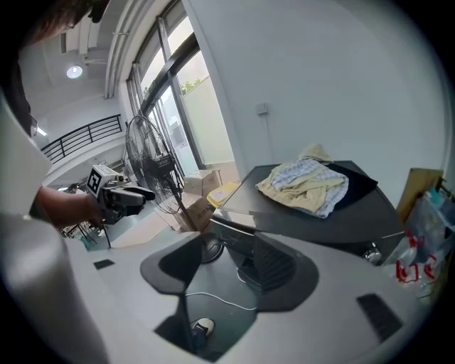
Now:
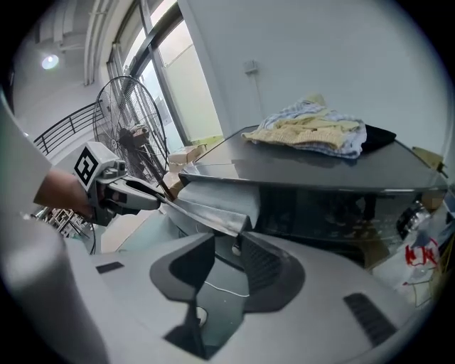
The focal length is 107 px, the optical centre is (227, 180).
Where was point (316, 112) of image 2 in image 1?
[310, 173]
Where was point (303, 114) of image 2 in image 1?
[299, 178]
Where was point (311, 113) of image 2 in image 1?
[305, 175]
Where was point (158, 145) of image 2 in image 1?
hidden
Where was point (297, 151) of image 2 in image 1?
[290, 209]
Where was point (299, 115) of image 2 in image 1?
[296, 178]
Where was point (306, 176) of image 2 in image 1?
[290, 231]
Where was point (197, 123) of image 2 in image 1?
[212, 149]
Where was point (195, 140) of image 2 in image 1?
[209, 164]
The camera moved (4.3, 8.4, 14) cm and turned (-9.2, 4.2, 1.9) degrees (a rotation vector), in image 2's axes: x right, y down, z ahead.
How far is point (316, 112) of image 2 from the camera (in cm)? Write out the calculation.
Same point in image 1: (310, 173)
Lens distortion: too large to triangulate
Depth ≈ 19.7 cm
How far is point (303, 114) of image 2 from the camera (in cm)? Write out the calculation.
Same point in image 1: (299, 178)
Lens distortion: too large to triangulate
Depth ≈ 19.7 cm
